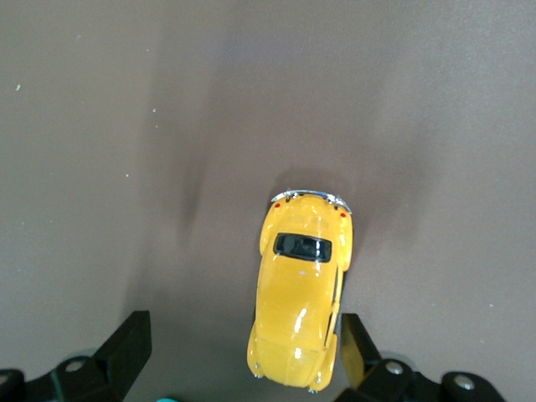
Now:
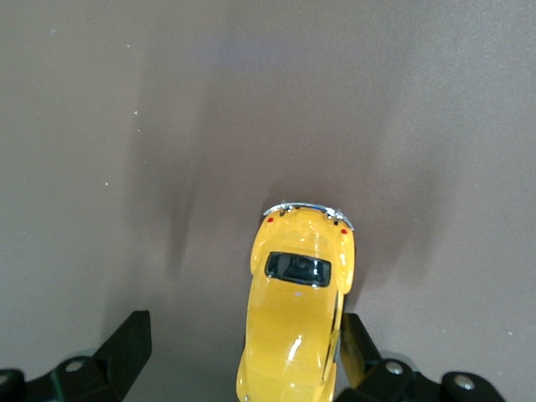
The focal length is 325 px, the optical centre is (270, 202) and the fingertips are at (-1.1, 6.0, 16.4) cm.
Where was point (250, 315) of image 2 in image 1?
[260, 290]
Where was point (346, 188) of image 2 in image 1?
[344, 177]
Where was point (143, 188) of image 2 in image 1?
[159, 179]
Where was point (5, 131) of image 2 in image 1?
[33, 128]
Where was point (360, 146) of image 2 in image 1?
[357, 140]
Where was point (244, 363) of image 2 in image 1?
[255, 335]
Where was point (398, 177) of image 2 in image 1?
[391, 166]
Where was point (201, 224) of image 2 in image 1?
[213, 211]
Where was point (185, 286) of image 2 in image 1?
[198, 268]
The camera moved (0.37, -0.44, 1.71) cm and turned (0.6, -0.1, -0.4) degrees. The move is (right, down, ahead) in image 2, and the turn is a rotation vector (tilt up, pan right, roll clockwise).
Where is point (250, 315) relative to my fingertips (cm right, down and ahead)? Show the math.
Match in image 1: (260, 290)
Lens distortion: small
Corrected for the turn = (260, 290) rotated by (-0.6, 0.1, 0.4) degrees = (260, 294)
Parallax in y = 294 − 315 = -21 px
Pixels from centre = 294 − 202 = 92 px
Depth = (focal length × move down − pixels from centre × move ahead) / parallax = (325 × (-0.44) − 92 × 1.71) / (-21) = (-143 − 157.32) / (-21) = -300.32 / (-21) = 14.3 cm
Right of the camera = (x − centre x) × depth / focal length = (250 − 270) × 14.3 / 325 = -0.9 cm
Down from the camera = (y − centre y) × depth / focal length = (315 − 202) × 14.3 / 325 = 5.0 cm
Offset = (right, down, depth) − fingertips = (-0.9, 5.0, 14.3) − (-1.1, 6.0, 16.4) = (0.2, -1.0, -2.1) cm
Between the fingers? maybe
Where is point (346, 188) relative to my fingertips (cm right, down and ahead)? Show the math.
Match in image 1: (344, 177)
Lens distortion: small
Corrected for the turn = (344, 177) rotated by (-0.6, 0.1, 0.4) degrees = (345, 181)
Parallax in y = 181 − 188 = -7 px, too small to triangulate
Depth ≈ 15.0 cm
Right of the camera = (x − centre x) × depth / focal length = (346 − 270) × 15.0 / 325 = 3.5 cm
Down from the camera = (y − centre y) × depth / focal length = (188 − 202) × 15.0 / 325 = -0.6 cm
Offset = (right, down, depth) − fingertips = (3.5, -0.6, 15.0) − (-1.1, 6.0, 16.4) = (4.6, -6.6, -1.4) cm
Between the fingers? no
